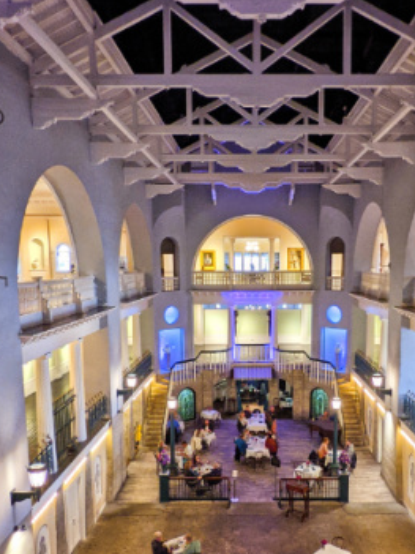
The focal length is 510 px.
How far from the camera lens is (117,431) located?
16038 millimetres

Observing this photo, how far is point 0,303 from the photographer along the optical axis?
29.3 feet

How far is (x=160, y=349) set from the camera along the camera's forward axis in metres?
23.3

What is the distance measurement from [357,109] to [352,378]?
12073 mm

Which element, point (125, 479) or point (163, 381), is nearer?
point (125, 479)

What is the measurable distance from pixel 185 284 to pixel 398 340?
11299 mm

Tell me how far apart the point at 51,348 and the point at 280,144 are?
45.0 feet

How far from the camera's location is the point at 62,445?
12228 millimetres

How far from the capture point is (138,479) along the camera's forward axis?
1683 centimetres

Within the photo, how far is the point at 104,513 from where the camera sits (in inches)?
574

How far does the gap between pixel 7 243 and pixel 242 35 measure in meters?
7.13

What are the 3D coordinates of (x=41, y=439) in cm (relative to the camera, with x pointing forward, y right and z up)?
(1105, -351, -349)

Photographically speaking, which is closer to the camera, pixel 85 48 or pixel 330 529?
pixel 85 48

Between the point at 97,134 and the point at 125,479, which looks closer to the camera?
the point at 97,134

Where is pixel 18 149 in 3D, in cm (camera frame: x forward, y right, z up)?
(972, -335, 224)

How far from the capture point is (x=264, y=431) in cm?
1928

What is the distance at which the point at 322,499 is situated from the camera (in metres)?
14.9

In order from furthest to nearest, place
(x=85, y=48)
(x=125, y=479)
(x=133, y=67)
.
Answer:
(x=125, y=479)
(x=133, y=67)
(x=85, y=48)

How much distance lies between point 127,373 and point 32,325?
27.2 feet

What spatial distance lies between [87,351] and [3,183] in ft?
23.3

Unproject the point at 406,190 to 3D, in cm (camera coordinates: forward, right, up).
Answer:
(1451, 569, 245)

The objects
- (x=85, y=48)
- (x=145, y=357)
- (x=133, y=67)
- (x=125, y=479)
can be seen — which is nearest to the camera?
(x=85, y=48)

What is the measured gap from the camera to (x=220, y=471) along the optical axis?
51.5ft
